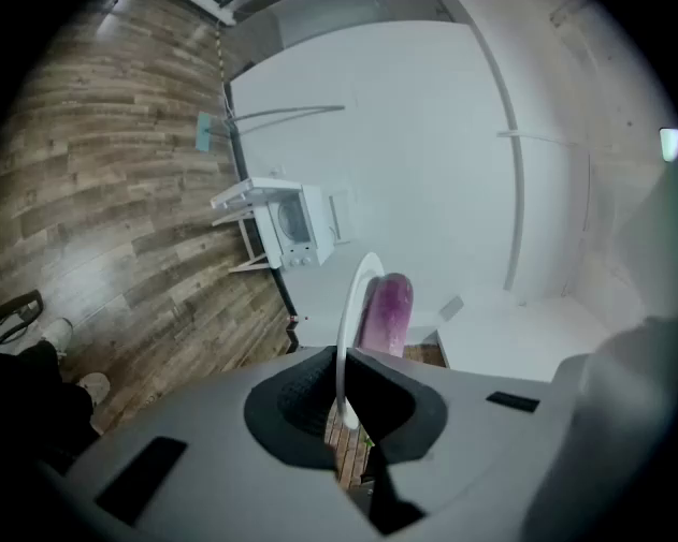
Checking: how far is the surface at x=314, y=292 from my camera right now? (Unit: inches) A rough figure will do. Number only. 57
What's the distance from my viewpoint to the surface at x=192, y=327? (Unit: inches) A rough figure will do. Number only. 28
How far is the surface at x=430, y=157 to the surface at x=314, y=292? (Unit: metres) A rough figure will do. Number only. 1.37
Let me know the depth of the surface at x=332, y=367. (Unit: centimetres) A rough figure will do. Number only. 9
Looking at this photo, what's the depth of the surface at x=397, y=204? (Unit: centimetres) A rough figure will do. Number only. 100
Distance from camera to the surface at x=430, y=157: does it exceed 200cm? No
